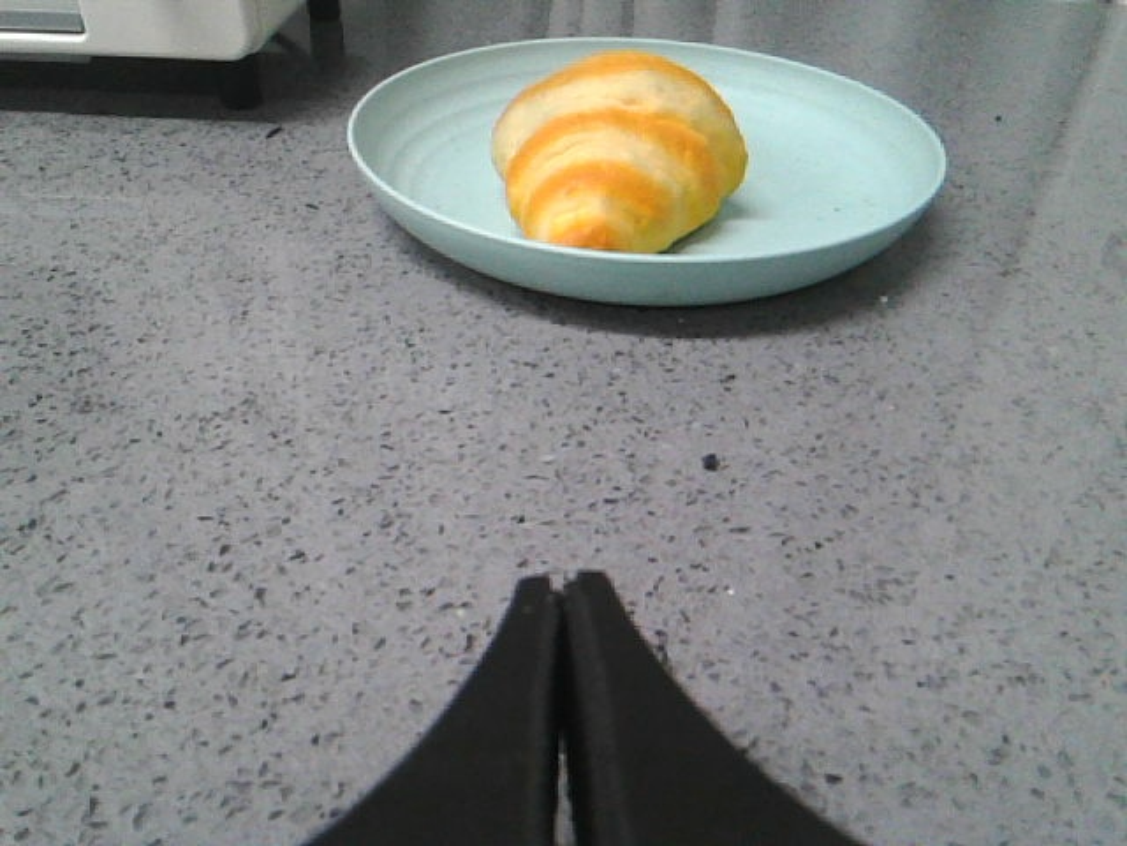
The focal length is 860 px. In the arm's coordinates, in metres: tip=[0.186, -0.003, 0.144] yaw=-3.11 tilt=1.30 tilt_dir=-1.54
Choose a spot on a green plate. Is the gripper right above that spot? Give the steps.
Green plate: at (844, 175)
Where the gripper would land: (578, 792)
Gap right in the picture ≈ 0.109 m
Gap up in the picture ≈ 0.239 m
Picture right, in the arm's axes = (cos(yaw), sin(yaw)) = (cos(-3.11), sin(-3.11)) = (-1.000, -0.032)
Picture up, in the arm's axes = (-sin(yaw), cos(yaw)) = (0.032, -1.000)
Move = gap right × picture right + gap up × picture up = 0.109 × (-1.000, -0.032) + 0.239 × (0.032, -1.000) = (-0.101, -0.242) m
New position = tip + move = (0.186, -0.003) + (-0.101, -0.242) = (0.085, -0.245) m
Distance to move = √((-0.101)² + (-0.242)²) = 0.262 m
Lined up (within 0.02 m)? 0.262 ≥ 0.02, so no
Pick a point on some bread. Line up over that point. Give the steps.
Bread: at (617, 150)
Where the gripper would land: (578, 792)
Gap right in the picture ≈ 0.018 m
Gap up in the picture ≈ 0.175 m
Picture right, in the arm's axes = (cos(yaw), sin(yaw)) = (cos(-3.11), sin(-3.11)) = (-1.000, -0.032)
Picture up, in the arm's axes = (-sin(yaw), cos(yaw)) = (0.032, -1.000)
Move = gap right × picture right + gap up × picture up = 0.018 × (-1.000, -0.032) + 0.175 × (0.032, -1.000) = (-0.012, -0.176) m
New position = tip + move = (0.186, -0.003) + (-0.012, -0.176) = (0.174, -0.179) m
Distance to move = √((-0.012)² + (-0.176)²) = 0.176 m
Already lined up (within 0.02 m)? 0.176 ≥ 0.02, so no
